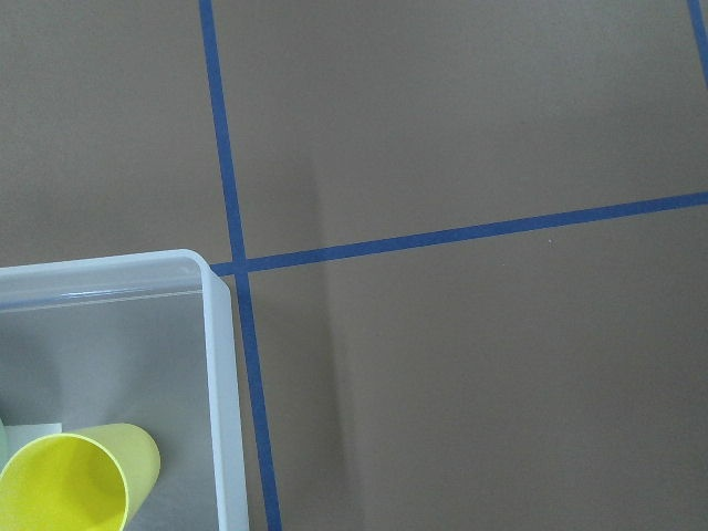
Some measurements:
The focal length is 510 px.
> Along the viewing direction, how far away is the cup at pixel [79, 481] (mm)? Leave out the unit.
358
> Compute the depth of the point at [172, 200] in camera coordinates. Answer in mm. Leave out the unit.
397
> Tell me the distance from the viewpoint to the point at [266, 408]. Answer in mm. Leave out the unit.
384
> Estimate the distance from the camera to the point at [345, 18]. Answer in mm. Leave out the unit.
417
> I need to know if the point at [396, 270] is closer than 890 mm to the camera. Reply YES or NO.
YES
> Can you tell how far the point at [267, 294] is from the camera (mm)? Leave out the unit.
393
